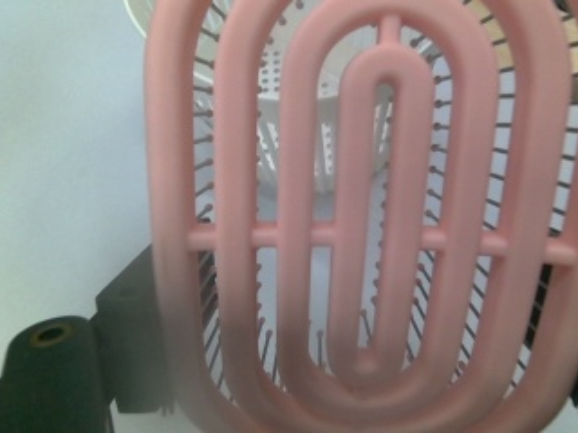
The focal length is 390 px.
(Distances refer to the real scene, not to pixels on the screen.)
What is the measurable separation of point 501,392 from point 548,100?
0.166 ft

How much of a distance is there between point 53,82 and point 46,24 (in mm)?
65

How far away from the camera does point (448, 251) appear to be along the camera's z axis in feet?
0.207

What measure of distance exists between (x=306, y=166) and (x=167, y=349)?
0.042 meters

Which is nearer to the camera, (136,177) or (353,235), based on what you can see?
(353,235)

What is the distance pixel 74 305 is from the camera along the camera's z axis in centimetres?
23.5

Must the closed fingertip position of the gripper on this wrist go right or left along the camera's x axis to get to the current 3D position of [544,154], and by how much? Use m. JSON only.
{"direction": "right", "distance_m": 0.022}

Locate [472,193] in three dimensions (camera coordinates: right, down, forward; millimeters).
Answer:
(29, -4, 60)

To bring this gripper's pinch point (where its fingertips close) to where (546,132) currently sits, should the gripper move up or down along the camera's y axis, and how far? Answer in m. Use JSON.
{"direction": "up", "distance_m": 0.021}

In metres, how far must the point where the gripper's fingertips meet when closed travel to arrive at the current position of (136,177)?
0.195

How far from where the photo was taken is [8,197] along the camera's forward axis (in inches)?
10.65

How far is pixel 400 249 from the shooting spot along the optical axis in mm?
63

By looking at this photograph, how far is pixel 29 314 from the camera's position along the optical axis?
236mm

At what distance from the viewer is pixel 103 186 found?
26.5cm

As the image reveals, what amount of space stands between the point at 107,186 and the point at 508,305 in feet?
0.839

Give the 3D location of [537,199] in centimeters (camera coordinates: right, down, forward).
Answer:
(4.0, -0.3, 6.0)

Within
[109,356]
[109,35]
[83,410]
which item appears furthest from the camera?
[109,35]

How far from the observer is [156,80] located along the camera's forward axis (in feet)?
0.213

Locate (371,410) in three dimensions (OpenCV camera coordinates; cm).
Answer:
(1.5, 3.5, 7.0)

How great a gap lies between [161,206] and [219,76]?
24mm

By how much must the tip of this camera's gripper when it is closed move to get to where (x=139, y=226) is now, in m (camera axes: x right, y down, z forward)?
(-0.109, -0.002, 0.138)

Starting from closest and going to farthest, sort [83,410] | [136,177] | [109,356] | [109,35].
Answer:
1. [83,410]
2. [109,356]
3. [136,177]
4. [109,35]

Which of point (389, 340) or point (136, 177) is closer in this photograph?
point (389, 340)

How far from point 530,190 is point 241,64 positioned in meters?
0.050

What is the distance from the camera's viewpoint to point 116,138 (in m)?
0.279

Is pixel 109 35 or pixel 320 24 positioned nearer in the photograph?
pixel 320 24

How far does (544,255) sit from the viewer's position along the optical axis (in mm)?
63
